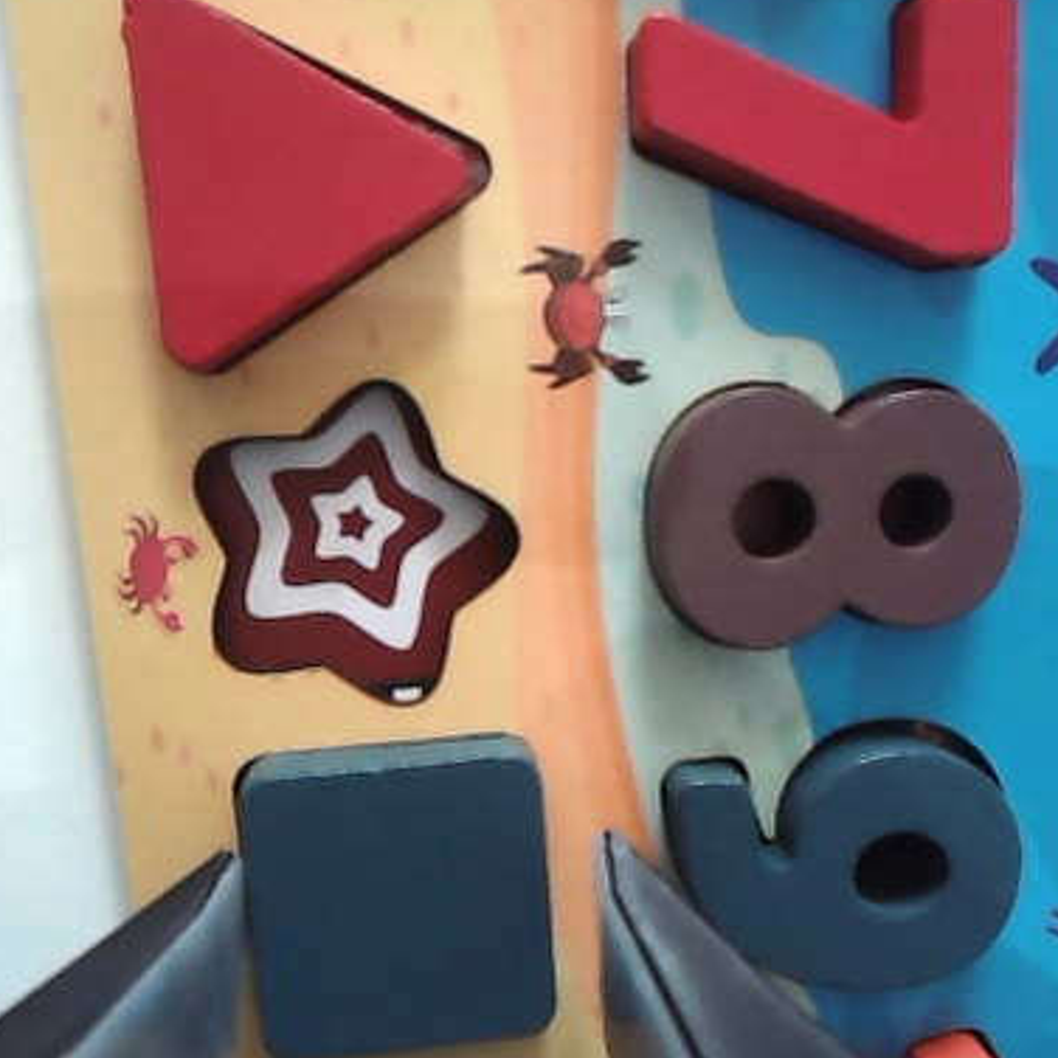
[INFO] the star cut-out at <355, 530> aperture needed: 3.3cm.
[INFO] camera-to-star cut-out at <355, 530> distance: 14.2cm.
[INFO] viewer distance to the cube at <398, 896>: 13.2cm.
